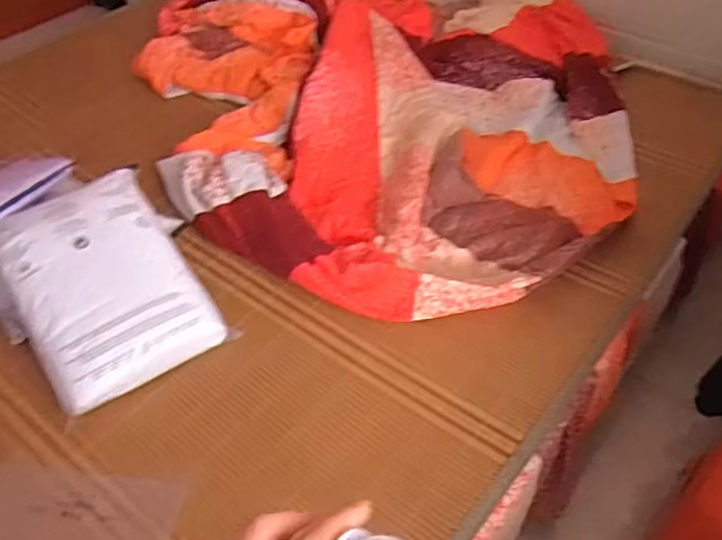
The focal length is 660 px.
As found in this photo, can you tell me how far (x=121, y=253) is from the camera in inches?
43.65

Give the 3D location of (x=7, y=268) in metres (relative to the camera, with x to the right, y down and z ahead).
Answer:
(-0.552, -0.003, 1.062)

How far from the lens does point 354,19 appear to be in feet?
5.645

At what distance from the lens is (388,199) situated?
1.326 meters

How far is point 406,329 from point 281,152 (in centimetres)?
54.3

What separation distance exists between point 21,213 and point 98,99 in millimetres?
693

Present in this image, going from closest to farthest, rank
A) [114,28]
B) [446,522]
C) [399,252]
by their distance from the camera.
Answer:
[446,522] → [399,252] → [114,28]

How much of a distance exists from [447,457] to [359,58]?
104.7cm

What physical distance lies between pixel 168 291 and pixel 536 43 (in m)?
1.116

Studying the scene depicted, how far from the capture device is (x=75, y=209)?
112.7cm

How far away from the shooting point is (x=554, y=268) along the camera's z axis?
1.168 meters

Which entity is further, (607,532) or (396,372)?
(607,532)

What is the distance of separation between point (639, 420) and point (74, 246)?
1362 mm

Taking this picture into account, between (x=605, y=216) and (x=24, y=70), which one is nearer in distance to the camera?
(x=605, y=216)

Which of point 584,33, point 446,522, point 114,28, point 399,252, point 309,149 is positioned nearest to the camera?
point 446,522

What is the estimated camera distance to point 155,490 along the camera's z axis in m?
0.961

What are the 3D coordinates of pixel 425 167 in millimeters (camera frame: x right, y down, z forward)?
(135, -215, 1374)

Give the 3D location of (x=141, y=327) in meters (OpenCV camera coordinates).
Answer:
(-0.348, 0.092, 1.068)

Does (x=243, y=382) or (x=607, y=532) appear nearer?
(x=243, y=382)

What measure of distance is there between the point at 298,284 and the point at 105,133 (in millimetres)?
744

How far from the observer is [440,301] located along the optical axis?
44.99 inches

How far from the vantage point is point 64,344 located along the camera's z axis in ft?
3.480

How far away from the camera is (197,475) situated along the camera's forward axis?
0.977 metres
